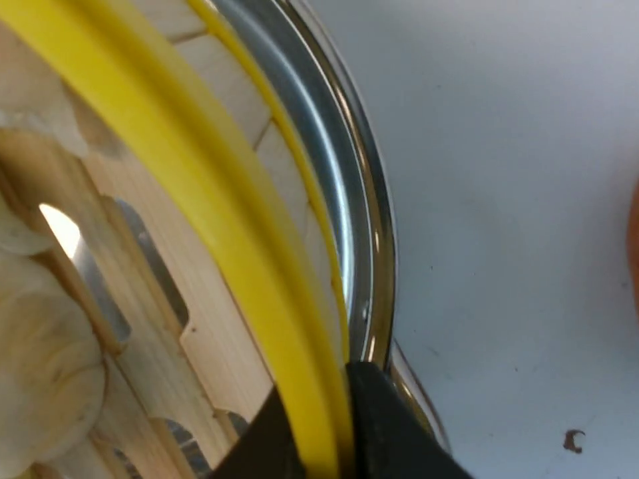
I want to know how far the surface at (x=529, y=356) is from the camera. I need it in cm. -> 27 cm or so.
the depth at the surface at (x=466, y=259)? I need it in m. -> Somewhere near 0.27 m.
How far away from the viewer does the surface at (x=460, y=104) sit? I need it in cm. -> Roughly 27 cm from the viewpoint.
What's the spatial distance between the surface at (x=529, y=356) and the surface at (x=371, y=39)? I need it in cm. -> Estimated: 16 cm.
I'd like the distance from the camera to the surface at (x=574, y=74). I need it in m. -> Estimated at 0.27 m.
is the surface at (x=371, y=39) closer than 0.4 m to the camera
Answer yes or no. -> yes
